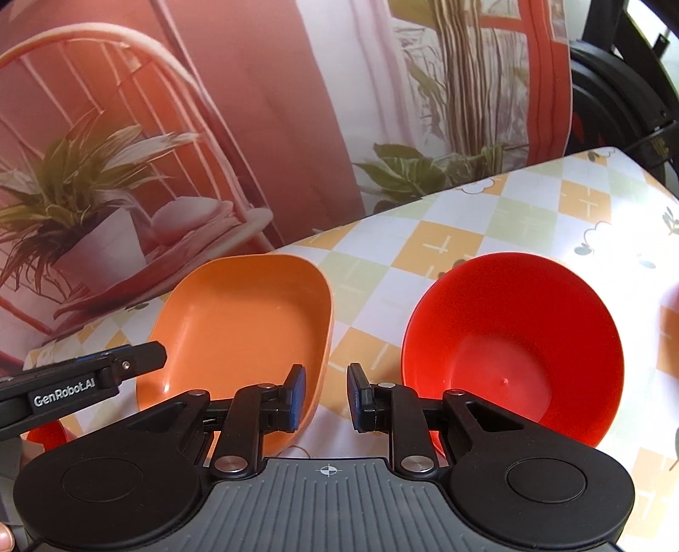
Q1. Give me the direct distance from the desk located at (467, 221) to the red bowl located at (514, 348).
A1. 4.7 inches

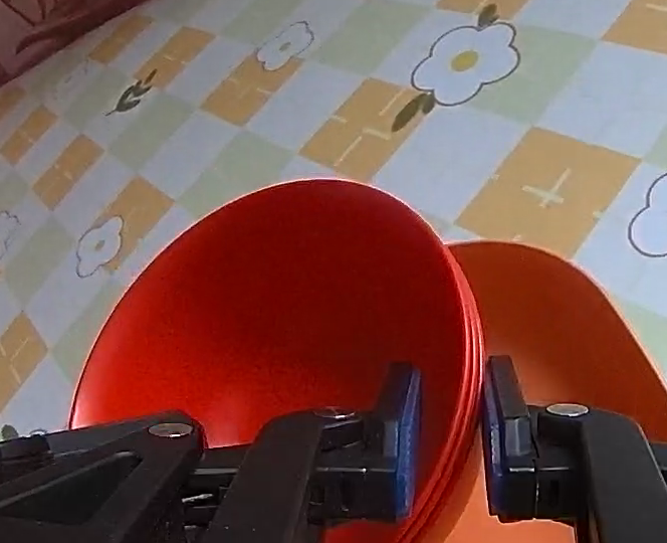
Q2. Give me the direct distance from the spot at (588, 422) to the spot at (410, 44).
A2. 12.8 inches

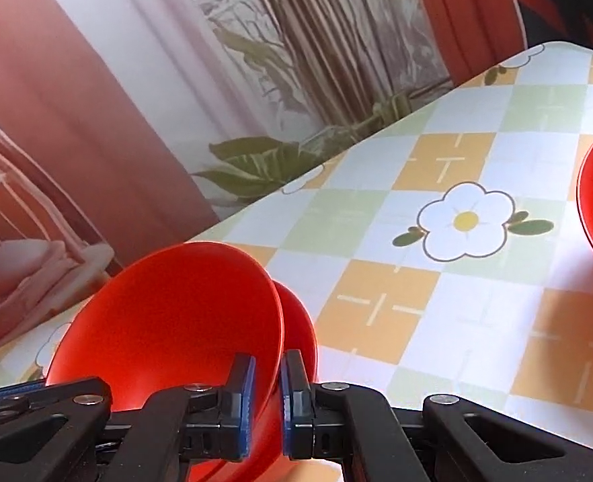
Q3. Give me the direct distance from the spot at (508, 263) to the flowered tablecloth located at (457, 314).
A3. 1.5 inches

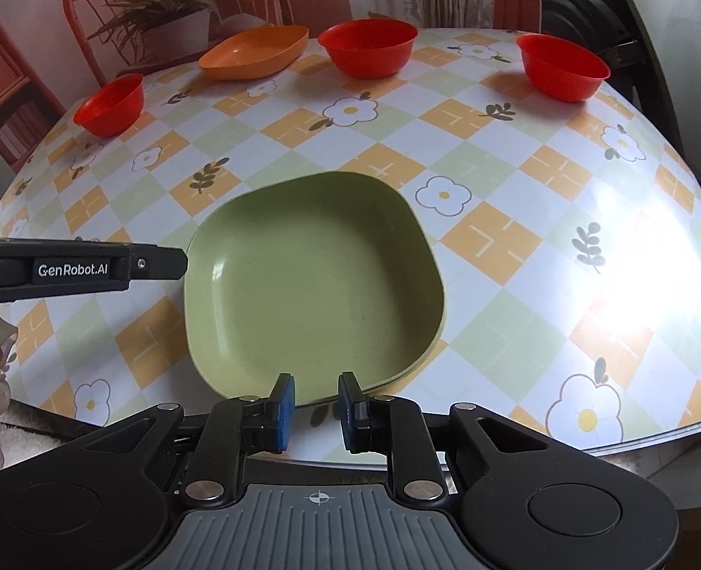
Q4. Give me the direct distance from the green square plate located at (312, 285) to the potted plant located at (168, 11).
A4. 26.2 inches

